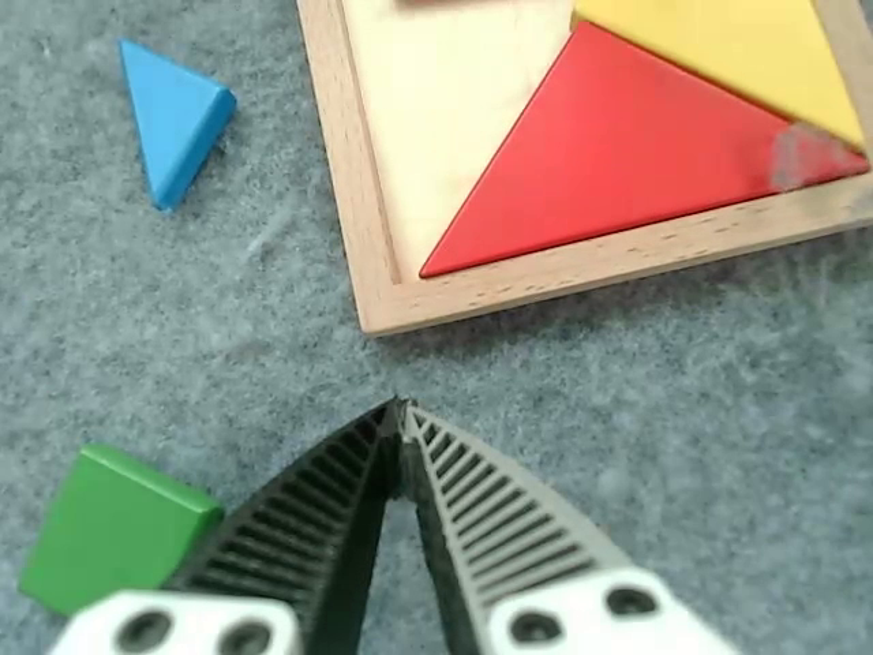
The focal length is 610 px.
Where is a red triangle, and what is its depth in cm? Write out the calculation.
Pixel: (622, 142)
Endpoints: (598, 27), (645, 223)
Size in pixels = sqrt((645 - 598)**2 + (223 - 27)**2) = 202 px
Actual size ~ 4.6 cm
Distance = focal length * actual size / size in pixels = 610 * 4.6 / 202 = 13.9 cm
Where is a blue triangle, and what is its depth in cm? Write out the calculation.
Pixel: (183, 109)
Endpoints: (138, 126), (234, 105)
Size in pixels = sqrt((234 - 138)**2 + (126 - 105)**2) = 98 px
Actual size ~ 2.3 cm
Distance = focal length * actual size / size in pixels = 610 * 2.3 / 98 = 14.3 cm
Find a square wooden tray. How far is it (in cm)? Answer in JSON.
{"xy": [401, 183], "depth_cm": 14.4}
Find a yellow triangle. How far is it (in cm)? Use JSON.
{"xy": [761, 48], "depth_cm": 13.0}
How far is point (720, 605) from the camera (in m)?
0.123
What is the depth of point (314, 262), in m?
0.148
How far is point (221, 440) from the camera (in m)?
0.145
